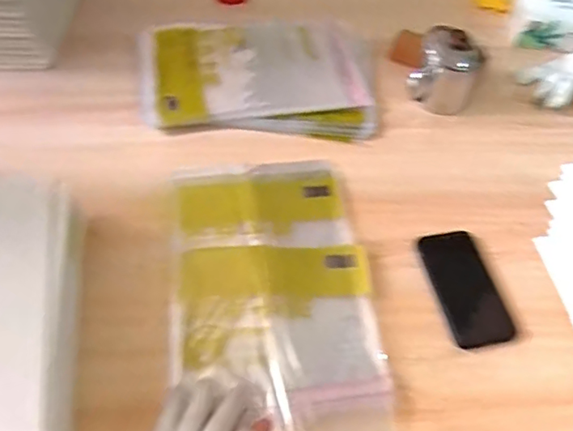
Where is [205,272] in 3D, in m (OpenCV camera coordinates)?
(-0.094, 0.066, 0.636)

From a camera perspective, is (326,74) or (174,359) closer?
(174,359)

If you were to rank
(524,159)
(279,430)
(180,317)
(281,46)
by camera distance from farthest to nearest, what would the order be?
1. (281,46)
2. (524,159)
3. (180,317)
4. (279,430)

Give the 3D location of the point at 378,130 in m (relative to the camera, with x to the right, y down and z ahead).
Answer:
(0.135, -0.125, 0.805)

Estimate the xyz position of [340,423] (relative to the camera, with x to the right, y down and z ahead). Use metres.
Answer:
(0.054, 0.208, 0.547)

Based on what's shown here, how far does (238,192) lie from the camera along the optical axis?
72.0 cm

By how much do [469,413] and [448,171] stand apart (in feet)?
1.112

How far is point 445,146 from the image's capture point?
2.620 ft

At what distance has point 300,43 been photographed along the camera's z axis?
2.889 ft

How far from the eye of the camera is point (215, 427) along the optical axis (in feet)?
1.705

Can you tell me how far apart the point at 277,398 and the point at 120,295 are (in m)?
0.211

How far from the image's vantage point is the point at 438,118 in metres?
0.825

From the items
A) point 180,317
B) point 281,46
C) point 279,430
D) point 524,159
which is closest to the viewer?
point 279,430

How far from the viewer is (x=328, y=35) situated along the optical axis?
90.2 cm

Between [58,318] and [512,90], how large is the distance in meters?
0.728

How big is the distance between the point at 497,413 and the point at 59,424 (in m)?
0.434

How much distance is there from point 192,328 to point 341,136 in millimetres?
354

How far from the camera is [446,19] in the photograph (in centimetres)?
97.4

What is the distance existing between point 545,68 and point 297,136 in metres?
0.425

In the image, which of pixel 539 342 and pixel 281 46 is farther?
pixel 281 46

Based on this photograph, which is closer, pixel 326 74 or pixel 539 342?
pixel 539 342

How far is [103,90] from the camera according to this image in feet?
3.050

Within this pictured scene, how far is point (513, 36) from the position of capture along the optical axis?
36.14 inches
